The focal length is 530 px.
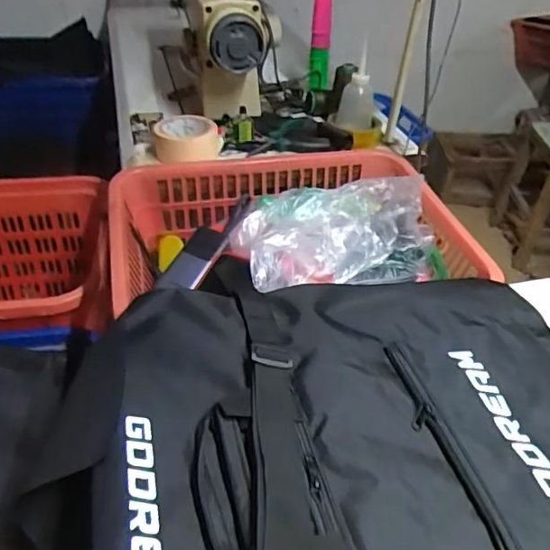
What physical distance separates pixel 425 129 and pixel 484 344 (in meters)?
1.523

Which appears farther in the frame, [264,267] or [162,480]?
[264,267]

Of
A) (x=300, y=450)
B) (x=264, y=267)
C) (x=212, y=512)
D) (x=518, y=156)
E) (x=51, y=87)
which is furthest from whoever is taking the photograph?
(x=518, y=156)

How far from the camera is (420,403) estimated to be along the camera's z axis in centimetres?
47.1

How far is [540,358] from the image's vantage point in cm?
52.4

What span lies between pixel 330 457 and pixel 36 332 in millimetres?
543

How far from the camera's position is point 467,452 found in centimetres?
43.6

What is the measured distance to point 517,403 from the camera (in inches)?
18.63

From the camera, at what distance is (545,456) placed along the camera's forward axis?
1.415 ft

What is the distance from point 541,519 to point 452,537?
0.235 feet

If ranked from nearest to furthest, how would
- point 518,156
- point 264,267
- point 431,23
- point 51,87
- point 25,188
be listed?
point 264,267 < point 431,23 < point 25,188 < point 51,87 < point 518,156

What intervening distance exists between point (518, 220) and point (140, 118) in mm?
1466

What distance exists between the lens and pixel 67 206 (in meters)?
1.079

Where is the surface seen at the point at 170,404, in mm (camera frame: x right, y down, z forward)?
(-93, 114, 467)

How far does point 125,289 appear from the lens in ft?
2.095

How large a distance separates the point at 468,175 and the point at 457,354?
173.4cm

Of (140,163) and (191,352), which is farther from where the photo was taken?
(140,163)

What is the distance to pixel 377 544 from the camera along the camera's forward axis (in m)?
0.373

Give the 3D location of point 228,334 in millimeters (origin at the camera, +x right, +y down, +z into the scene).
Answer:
(-47, 60, 534)

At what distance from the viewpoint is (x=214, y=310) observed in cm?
56.1

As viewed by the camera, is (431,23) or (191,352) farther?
(431,23)

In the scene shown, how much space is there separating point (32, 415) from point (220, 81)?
2.038 feet

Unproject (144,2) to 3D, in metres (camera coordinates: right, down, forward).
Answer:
(-0.415, -0.864, 1.676)
